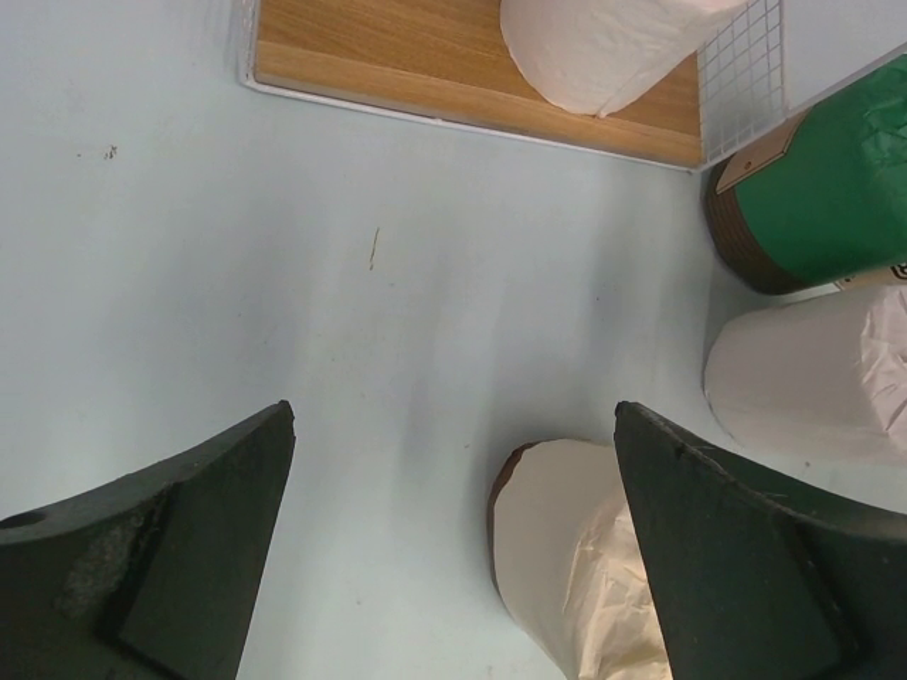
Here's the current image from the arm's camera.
[request] What lateral offset separates the cream-white paper towel roll at (804, 376) from the gripper's fingertips? Give it in m.
[reply] Right 0.193 m
[request] What is the forward (approach-axis) distance from the jaw tips to the cream-white paper towel roll at (804, 376)? Give it in m.
[reply] 0.097 m
